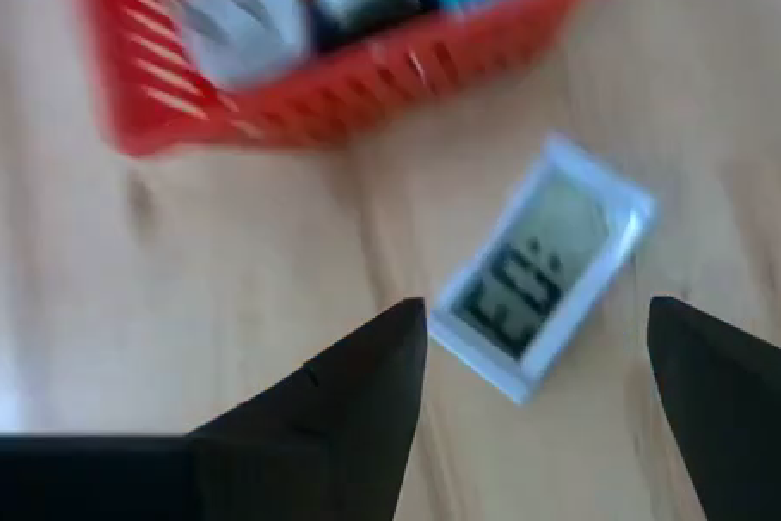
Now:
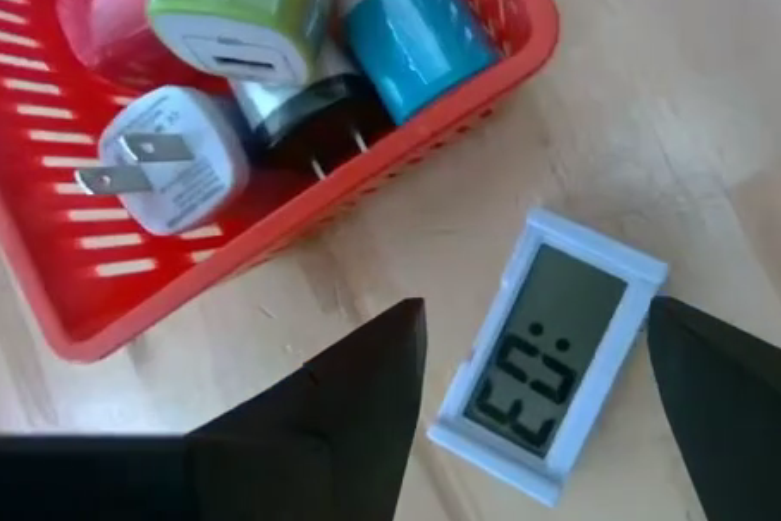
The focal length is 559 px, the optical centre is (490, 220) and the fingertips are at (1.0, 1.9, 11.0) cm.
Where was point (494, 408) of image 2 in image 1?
[482, 311]
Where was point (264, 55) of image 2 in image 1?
out of view
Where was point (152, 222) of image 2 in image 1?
[211, 69]
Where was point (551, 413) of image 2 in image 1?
[532, 322]
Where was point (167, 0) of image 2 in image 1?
out of view
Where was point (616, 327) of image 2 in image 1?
[604, 254]
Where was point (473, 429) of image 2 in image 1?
[461, 325]
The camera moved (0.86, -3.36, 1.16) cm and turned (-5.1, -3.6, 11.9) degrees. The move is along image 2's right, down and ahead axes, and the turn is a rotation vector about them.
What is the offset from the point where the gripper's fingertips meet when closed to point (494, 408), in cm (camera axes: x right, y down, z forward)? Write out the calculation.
Same point in image 1: (482, 311)
Lens distortion: small
Corrected for the turn = (482, 311) rotated by (5.1, 3.6, -11.9) degrees = (530, 257)
Parallax in y = 257 - 408 = -151 px
Pixels from centre = 257 - 220 = 37 px
Depth = (focal length · move down - pixels from centre · move ahead) / parallax = (559 · (-3.36) - 37 · 1.16) / (-151) = (-1878.24 - 42.92) / (-151) = -1921.16 / (-151) = 12.7 cm
Right of the camera = (x - centre x) · depth / focal length = (494 - 490) · 12.7 / 559 = 0.1 cm
Down from the camera = (y - centre y) · depth / focal length = (408 - 220) · 12.7 / 559 = 4.3 cm
From the fingertips = (right, down, depth) - fingertips = (0.1, 4.3, 12.7) - (1.0, 1.9, 11.0) = (-0.9, 2.4, 1.7) cm
Between the fingers? no
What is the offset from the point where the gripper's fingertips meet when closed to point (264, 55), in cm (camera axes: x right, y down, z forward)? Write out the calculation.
Same point in image 1: out of view, so can't triangulate
Depth ≈ 10.2 cm
Right of the camera = (x - centre x) · depth / focal length = (264 - 490) · 10.2 / 559 = -4.1 cm
Down from the camera = (y - centre y) · depth / focal length = (55 - 220) · 10.2 / 559 = -3.0 cm
From the fingertips = (right, down, depth) - fingertips = (-4.1, -3.0, 10.2) - (1.0, 1.9, 11.0) = (-5.1, -4.9, -0.8) cm
Between the fingers? no
